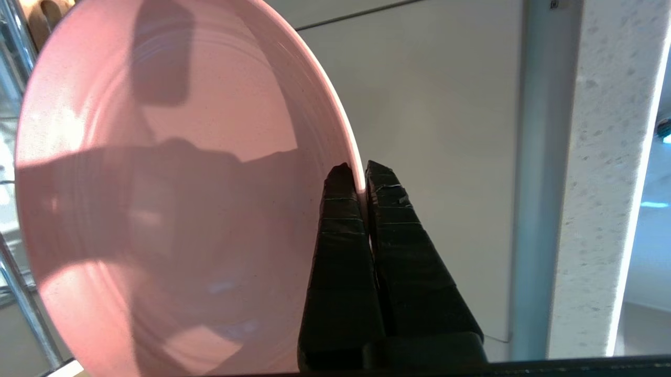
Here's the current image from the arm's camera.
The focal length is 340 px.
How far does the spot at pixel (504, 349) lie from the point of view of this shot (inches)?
about 13 in
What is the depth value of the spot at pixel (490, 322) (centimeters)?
about 33 cm
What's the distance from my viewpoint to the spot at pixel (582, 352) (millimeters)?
about 260 mm
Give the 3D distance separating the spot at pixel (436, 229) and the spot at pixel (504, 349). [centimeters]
about 14 cm
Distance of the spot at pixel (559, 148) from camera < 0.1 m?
no
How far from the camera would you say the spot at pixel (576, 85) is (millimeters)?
about 211 mm
